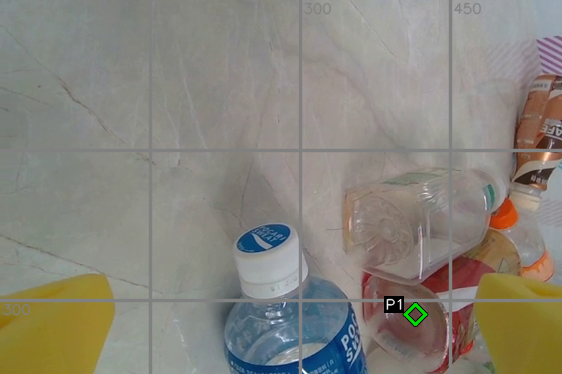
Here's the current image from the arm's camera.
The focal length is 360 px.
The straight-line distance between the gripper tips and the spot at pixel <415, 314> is 17.5 cm.
